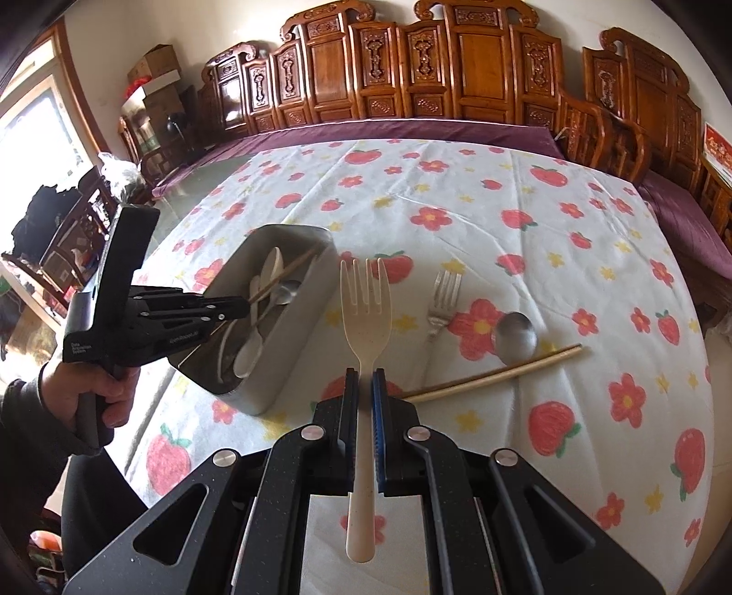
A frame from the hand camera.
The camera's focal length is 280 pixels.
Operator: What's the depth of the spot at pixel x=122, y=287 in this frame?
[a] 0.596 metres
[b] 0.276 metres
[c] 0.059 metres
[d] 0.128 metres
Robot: [d]
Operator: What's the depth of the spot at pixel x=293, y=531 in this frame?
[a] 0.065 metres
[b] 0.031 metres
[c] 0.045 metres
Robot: [c]
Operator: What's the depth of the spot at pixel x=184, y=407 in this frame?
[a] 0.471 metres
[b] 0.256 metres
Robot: [b]
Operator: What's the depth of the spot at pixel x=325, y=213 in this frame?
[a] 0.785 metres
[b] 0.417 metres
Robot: [b]
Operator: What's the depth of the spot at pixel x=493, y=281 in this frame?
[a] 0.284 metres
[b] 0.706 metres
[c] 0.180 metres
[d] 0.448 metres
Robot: [a]
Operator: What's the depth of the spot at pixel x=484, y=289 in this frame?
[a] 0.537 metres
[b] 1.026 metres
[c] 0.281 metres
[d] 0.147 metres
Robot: [c]
